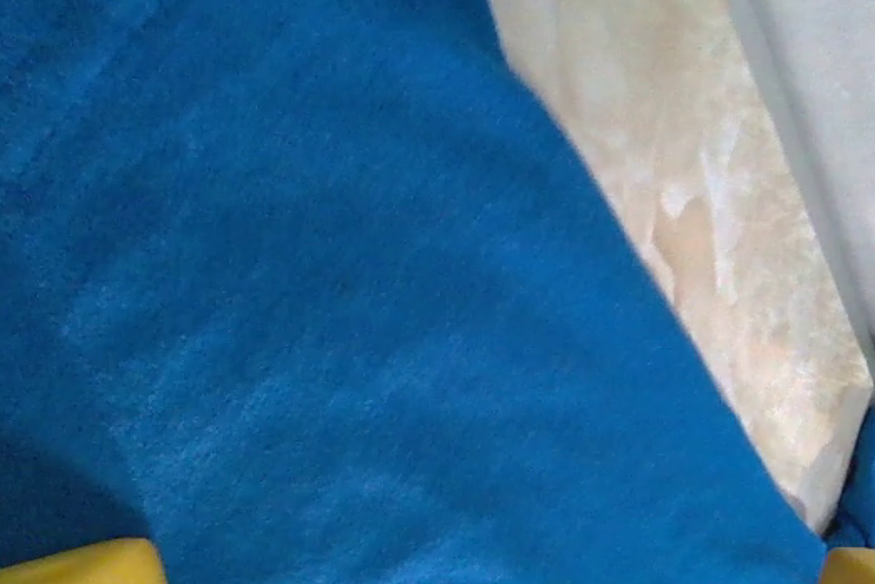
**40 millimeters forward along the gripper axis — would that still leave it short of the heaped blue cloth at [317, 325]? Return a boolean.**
false

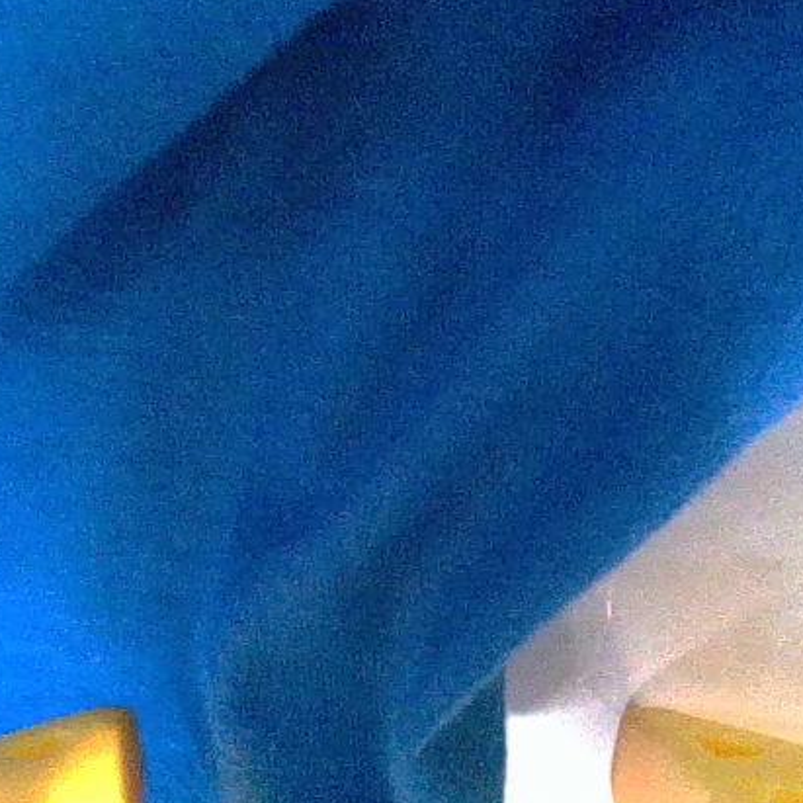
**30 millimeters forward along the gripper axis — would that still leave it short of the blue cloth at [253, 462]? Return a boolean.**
false

